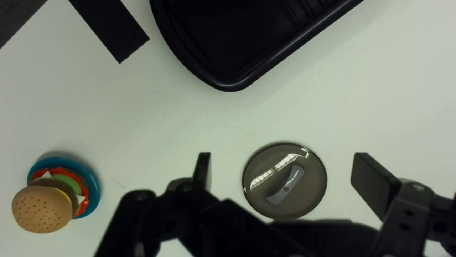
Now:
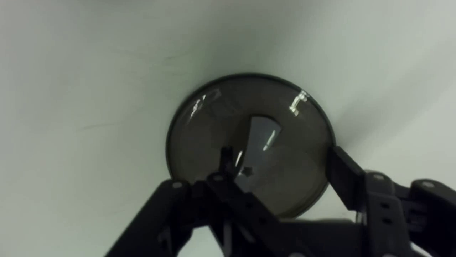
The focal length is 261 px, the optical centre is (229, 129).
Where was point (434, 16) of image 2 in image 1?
[368, 140]
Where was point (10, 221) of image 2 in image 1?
hidden
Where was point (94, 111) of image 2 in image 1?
[204, 148]
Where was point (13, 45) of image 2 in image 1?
[175, 110]
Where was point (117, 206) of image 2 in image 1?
hidden
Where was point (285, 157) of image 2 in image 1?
[294, 188]
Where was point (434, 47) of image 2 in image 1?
[367, 152]
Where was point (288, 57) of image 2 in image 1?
[306, 143]
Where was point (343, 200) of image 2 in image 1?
on the gripper
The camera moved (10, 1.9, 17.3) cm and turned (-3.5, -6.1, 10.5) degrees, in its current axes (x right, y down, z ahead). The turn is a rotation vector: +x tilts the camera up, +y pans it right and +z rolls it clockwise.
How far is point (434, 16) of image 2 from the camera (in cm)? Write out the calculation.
Match in image 1: (368, 140)
Lens distortion: small
Corrected for the turn = (368, 140) rotated by (3.5, 6.1, -10.5) degrees = (404, 94)
Disparity in y = 94 - 16 = 78 px
Pixels from centre = 94 - 129 = -35 px
Depth = (focal length · move down - pixels from centre · move ahead) / disparity = (261 · 1.9 - (-35) · 17.3) / 78 = (495.9 - (-605.5)) / 78 = 1101.4 / 78 = 14.1 cm
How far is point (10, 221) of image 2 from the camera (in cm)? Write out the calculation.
Match in image 1: hidden, so can't triangulate
Estimated depth ≈ 22.2 cm
